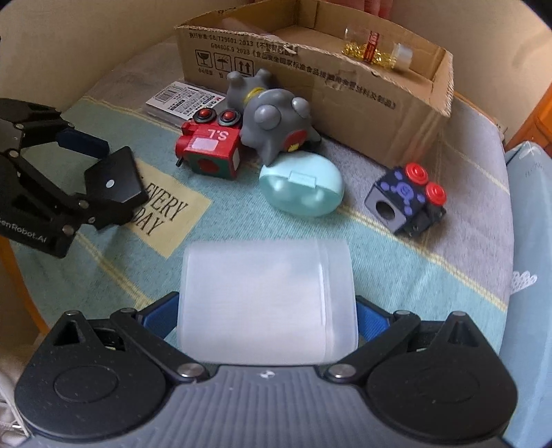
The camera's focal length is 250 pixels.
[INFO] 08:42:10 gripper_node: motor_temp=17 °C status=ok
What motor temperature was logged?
17 °C
Estimate how far from the lens the surface at column 65, row 185 is.
about 18.7 centimetres
Depth-wise, the surface at column 214, row 80 or the translucent white plastic container located at column 267, row 300: which comes first?
the translucent white plastic container located at column 267, row 300
Give the depth of the surface at column 377, row 322 relative to the camera.
about 9.5 centimetres
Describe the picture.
A pale rounded object sits in front of a black gripper above a table with small colourful items and an open box, while another black mechanical arm reaches in from the left.
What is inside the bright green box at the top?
The box is brown, not green.
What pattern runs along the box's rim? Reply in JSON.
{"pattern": "row of small pale dots"}
